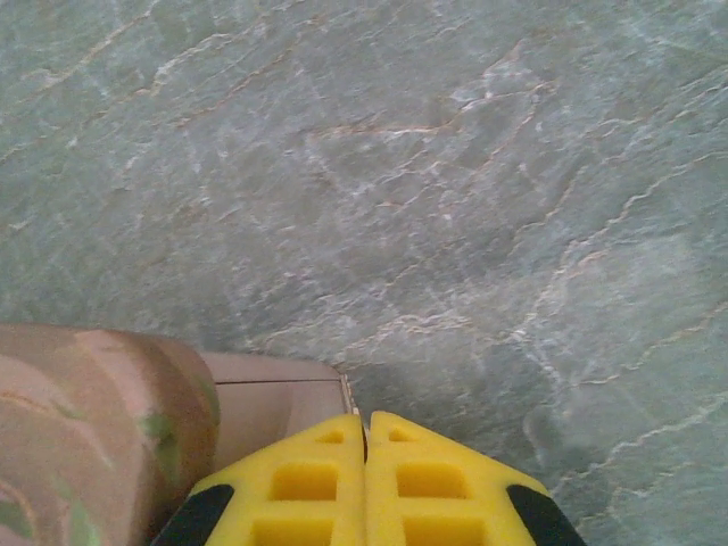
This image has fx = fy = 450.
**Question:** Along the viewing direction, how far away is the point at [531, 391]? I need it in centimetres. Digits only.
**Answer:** 12.3

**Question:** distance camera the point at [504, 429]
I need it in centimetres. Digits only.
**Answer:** 12.3

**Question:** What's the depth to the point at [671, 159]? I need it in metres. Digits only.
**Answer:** 0.126

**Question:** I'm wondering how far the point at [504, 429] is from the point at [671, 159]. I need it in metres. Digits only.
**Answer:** 0.090

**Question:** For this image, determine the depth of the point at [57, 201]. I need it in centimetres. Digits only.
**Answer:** 19.3

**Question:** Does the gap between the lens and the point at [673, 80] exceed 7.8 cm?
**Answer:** yes

